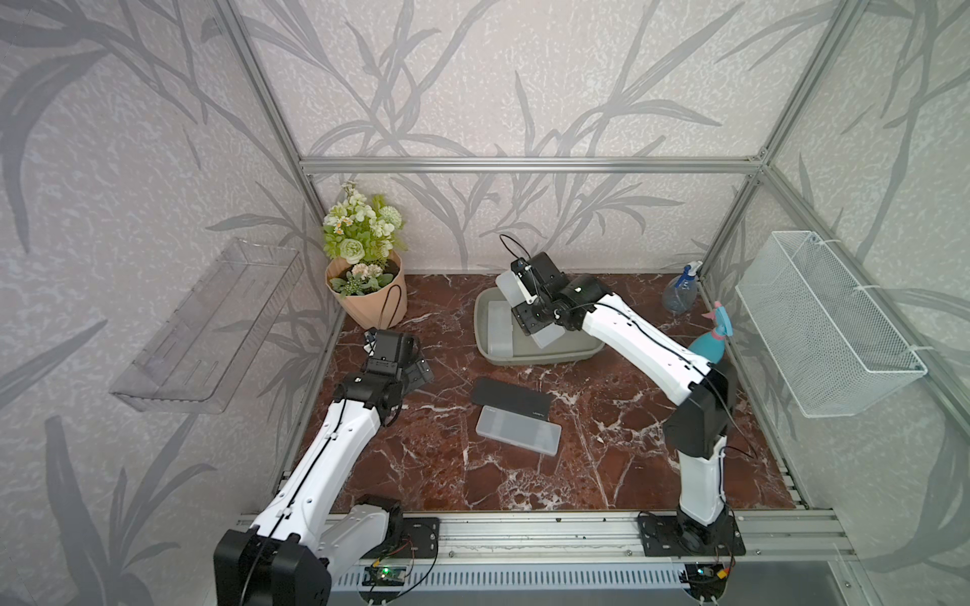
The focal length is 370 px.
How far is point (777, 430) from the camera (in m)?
0.944
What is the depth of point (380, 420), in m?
0.551
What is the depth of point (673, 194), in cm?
106.1
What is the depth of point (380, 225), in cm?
90.3
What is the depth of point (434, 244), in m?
1.193
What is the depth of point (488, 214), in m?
1.112
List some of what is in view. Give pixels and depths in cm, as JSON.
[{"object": "translucent white pencil case", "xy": [499, 327], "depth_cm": 106.6}, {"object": "clear blue spray bottle", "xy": [679, 297], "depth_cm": 114.9}, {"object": "white wire mesh basket", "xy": [822, 347], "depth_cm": 78.8}]
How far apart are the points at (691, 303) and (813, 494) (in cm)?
53.1
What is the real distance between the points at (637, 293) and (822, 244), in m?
0.489
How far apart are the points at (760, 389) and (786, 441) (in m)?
0.141
